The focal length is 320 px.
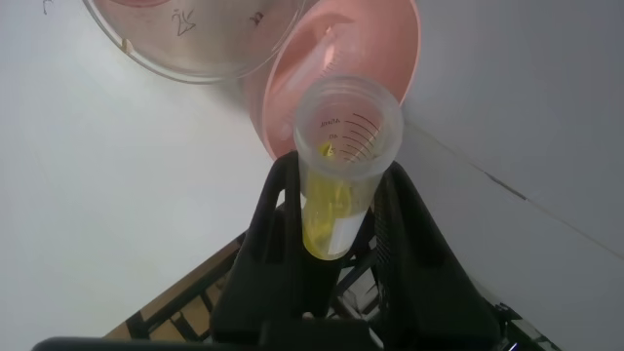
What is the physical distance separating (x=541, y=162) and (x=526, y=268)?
21.1 centimetres

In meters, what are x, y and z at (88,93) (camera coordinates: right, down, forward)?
(-0.136, -0.053, 0.192)

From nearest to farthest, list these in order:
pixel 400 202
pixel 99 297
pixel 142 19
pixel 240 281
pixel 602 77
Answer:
pixel 240 281 < pixel 400 202 < pixel 142 19 < pixel 602 77 < pixel 99 297

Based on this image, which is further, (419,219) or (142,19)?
(142,19)

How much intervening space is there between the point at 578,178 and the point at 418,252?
0.295m

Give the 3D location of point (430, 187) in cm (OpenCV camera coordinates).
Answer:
(19.9, 1.4, 52.1)

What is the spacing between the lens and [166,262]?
12.74 inches

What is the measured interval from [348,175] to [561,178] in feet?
1.007

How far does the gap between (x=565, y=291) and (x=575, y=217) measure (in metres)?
0.148

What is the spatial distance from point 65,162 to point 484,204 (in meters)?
0.456

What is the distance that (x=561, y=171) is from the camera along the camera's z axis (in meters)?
0.295

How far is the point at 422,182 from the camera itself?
0.533m

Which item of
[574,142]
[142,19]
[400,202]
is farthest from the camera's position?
[574,142]

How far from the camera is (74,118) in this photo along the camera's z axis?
0.196 meters

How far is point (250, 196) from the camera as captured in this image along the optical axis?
34.6 centimetres

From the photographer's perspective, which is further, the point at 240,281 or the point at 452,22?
the point at 452,22

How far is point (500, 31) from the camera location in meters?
0.258

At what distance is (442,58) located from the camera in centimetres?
32.5

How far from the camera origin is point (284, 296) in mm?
74

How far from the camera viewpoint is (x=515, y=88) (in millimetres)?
280

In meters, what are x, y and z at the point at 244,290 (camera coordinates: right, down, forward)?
(-0.016, 0.026, 0.075)

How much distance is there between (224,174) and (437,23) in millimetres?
251

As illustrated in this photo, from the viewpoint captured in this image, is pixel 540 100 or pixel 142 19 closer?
pixel 142 19
